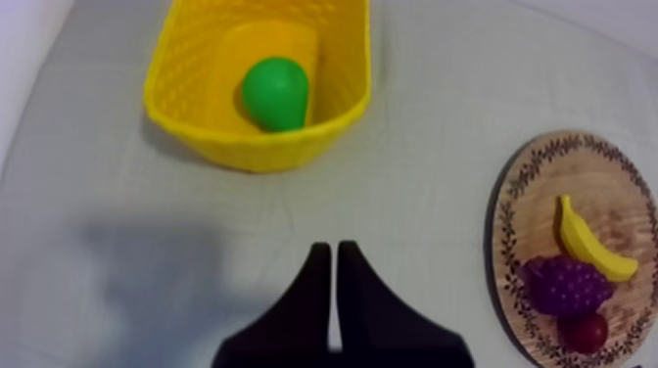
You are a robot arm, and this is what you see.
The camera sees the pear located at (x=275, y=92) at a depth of 36 cm.
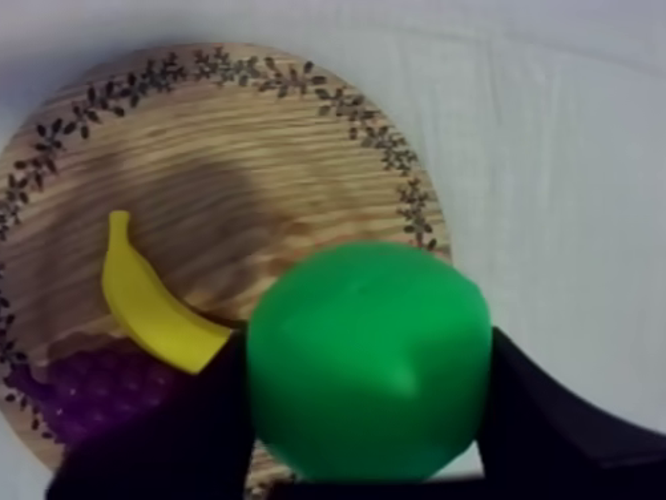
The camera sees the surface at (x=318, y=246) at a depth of 34 cm.
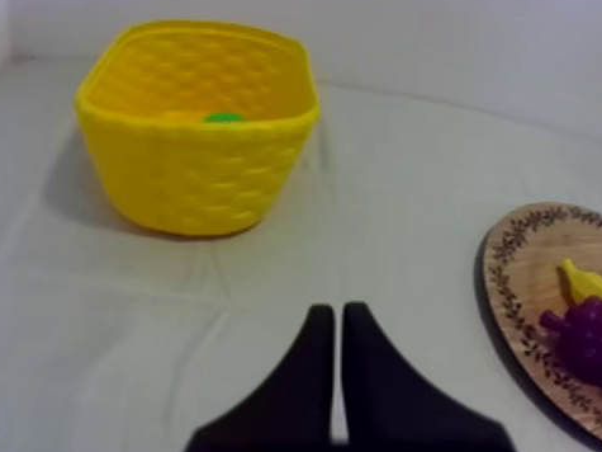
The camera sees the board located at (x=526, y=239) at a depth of 47 cm.
